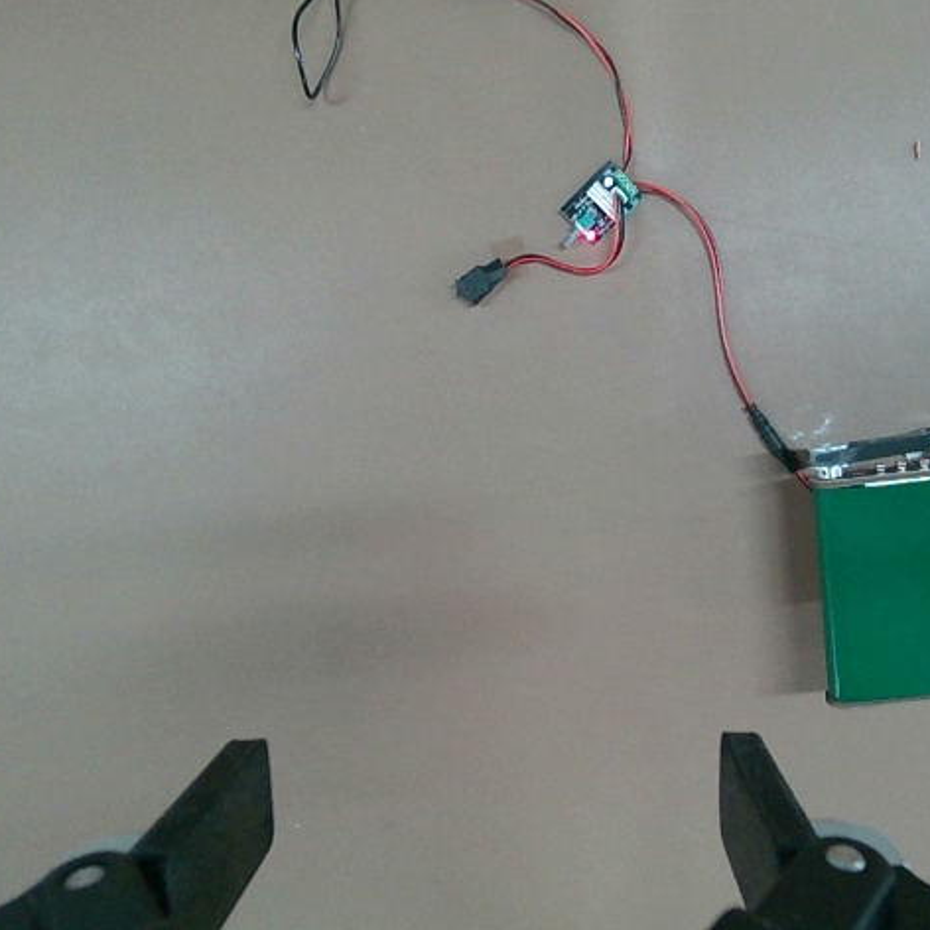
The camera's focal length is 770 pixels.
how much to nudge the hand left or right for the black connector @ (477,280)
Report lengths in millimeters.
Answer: 41 mm to the left
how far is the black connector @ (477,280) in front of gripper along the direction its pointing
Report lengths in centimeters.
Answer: about 39.9 cm
